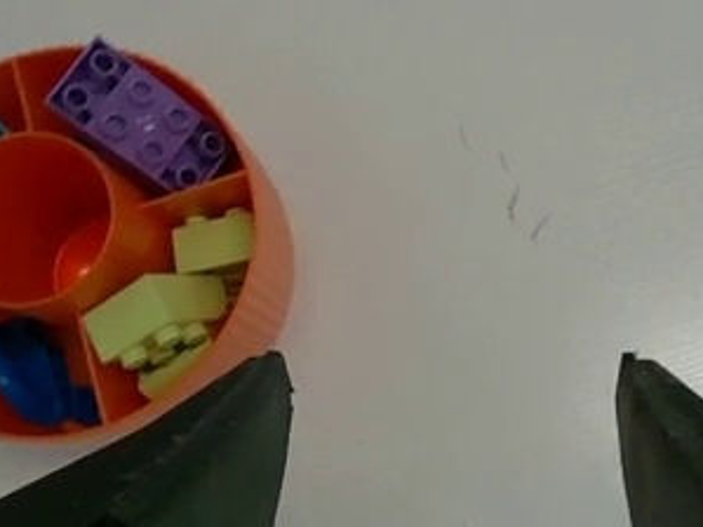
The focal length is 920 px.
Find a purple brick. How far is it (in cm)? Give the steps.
Location: (118, 104)
Edges: (71, 67), (208, 177)
Size in pixels = sqrt((208 - 71)**2 + (177 - 67)**2) = 176 px
Real size ~ 6.2 cm
Depth = focal length * real size / size in pixels = 920 * 6.2 / 176 = 32.4 cm
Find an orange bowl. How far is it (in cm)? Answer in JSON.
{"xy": [41, 229], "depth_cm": 36.9}
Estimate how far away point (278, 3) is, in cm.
45.7
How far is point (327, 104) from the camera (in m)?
0.446
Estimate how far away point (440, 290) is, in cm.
42.6
